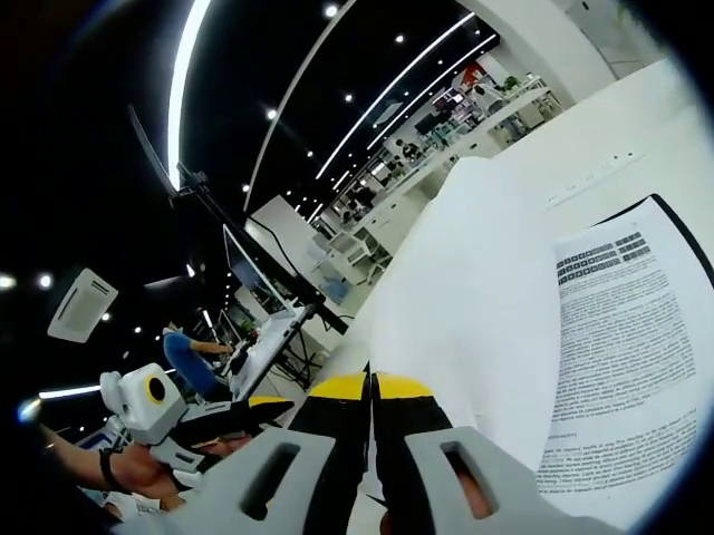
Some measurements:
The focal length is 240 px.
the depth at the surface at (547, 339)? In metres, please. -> 0.15
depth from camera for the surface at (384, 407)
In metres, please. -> 0.08
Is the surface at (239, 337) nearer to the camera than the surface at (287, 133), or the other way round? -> surface at (239, 337)
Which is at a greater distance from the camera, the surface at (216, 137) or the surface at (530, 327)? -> surface at (216, 137)
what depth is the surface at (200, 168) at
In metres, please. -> 2.54
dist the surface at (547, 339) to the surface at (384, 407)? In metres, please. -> 0.17
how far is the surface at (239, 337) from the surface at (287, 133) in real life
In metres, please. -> 3.71
